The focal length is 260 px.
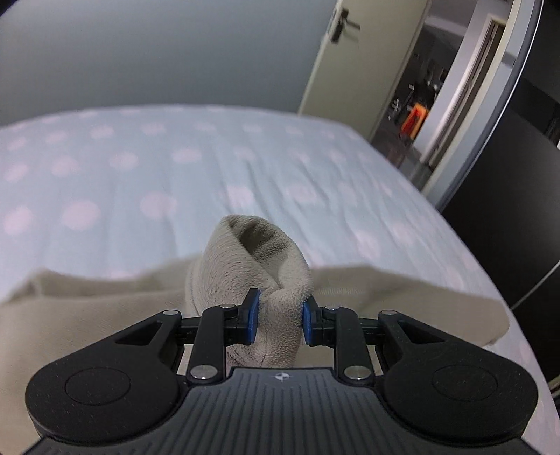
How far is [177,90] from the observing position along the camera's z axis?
1.252 meters

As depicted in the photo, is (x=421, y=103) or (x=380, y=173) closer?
(x=380, y=173)

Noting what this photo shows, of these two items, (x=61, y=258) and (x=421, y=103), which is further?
(x=421, y=103)

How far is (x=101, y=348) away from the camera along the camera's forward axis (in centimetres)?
6.2

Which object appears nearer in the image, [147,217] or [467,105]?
[147,217]

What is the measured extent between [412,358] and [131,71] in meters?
1.618

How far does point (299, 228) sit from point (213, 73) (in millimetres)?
1271

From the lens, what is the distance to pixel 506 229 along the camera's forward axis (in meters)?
1.148

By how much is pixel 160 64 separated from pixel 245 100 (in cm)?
56.6

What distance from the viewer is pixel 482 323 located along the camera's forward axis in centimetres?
41.3

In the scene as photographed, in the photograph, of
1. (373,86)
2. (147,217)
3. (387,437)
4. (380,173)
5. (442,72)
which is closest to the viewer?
(387,437)

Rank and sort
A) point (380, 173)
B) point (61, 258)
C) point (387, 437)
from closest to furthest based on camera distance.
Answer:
point (387, 437)
point (61, 258)
point (380, 173)

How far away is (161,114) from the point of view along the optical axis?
651mm

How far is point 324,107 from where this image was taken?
1.574m

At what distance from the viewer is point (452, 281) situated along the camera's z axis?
1.636ft

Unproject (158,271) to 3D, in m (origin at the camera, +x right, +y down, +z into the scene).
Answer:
(-0.156, 0.046, 0.300)

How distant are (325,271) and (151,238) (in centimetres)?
26.2

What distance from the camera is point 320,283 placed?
36.8 centimetres

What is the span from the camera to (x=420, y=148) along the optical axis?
2.404 metres

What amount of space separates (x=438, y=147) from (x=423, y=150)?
0.173 m

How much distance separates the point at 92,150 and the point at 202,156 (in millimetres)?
267

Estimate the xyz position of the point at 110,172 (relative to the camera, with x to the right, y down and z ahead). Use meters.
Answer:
(-0.338, -0.121, 0.425)

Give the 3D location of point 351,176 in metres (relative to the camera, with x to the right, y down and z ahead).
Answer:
(0.183, -0.154, 0.676)
